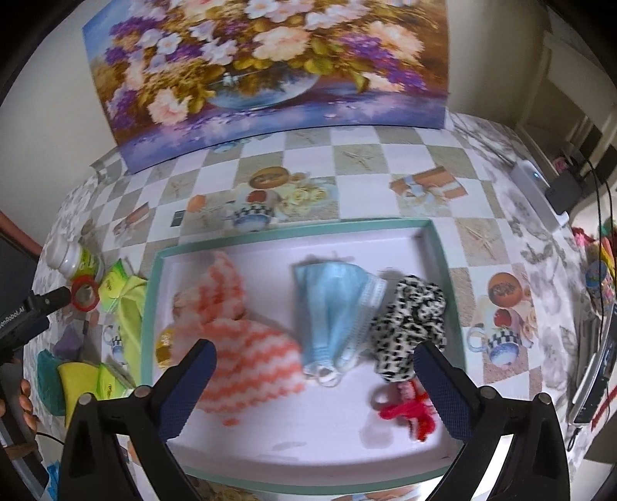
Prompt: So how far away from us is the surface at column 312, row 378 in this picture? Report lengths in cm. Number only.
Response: 18.8

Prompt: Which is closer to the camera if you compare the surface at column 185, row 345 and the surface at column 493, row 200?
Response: surface at column 185, row 345

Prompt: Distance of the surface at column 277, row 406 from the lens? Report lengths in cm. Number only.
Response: 18.2

